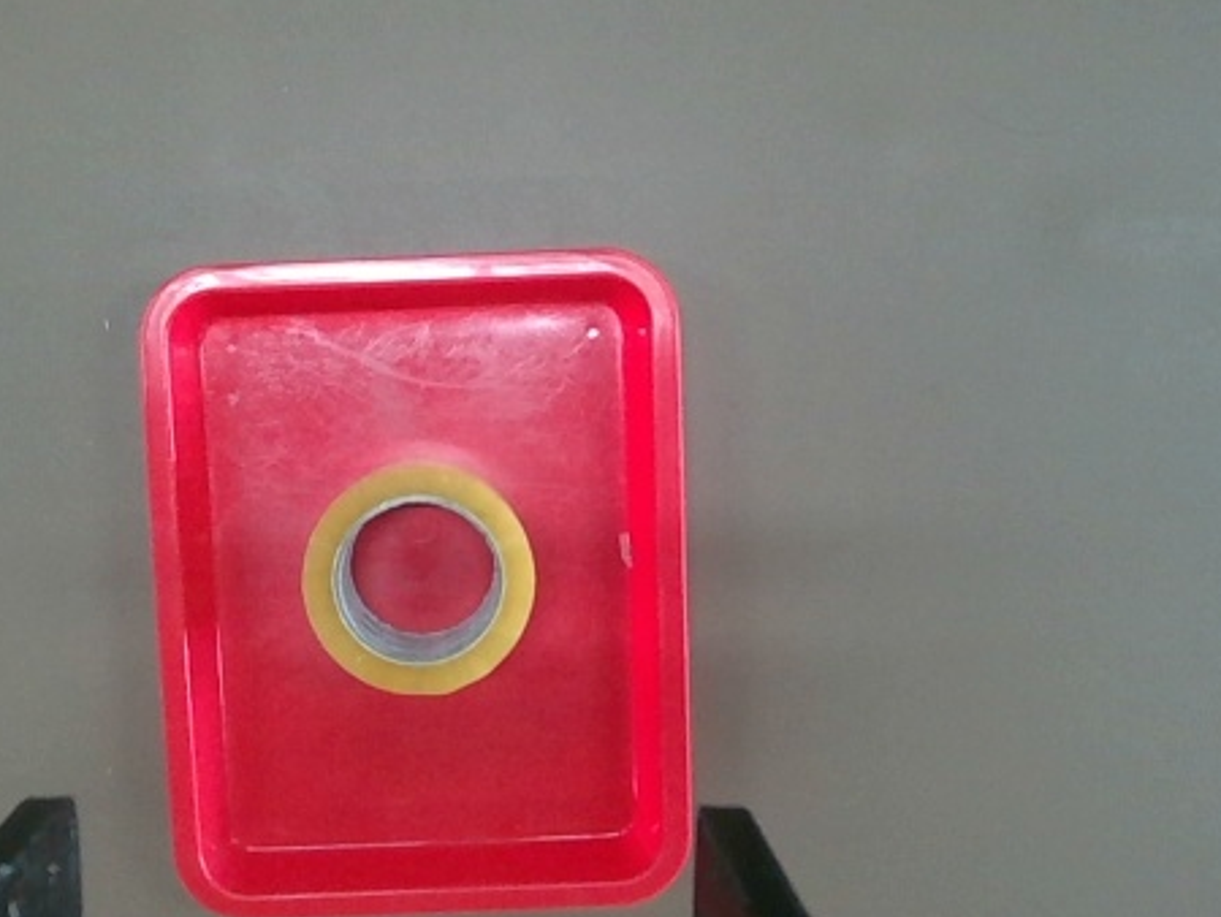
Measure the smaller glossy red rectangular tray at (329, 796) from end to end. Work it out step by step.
Actual size: about 33.0 cm
Edge pixels: (406, 261), (435, 909)
Apparent size = sqrt((435 - 406)^2 + (909 - 261)^2) = 649 px
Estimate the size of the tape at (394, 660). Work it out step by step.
Actual size: about 11.1 cm
Edge pixels: (302, 579), (533, 579)
Apparent size = 533 - 302 = 231 px
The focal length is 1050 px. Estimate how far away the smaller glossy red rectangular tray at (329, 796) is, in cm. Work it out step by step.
Distance = focal length * actual size / apparent size = 1050 * 33.0 / 649 = 53.4 cm
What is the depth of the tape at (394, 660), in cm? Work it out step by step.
Distance = focal length * actual size / apparent size = 1050 * 11.1 / 231 = 50.5 cm
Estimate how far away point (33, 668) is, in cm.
55.9
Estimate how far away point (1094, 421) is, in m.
0.549
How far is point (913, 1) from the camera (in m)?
0.533
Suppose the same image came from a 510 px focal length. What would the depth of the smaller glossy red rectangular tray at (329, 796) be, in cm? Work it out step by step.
Distance = focal length * actual size / apparent size = 510 * 33.0 / 649 = 25.9 cm
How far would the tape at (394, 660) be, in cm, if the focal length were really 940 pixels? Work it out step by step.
Distance = focal length * actual size / apparent size = 940 * 11.1 / 231 = 45.2 cm
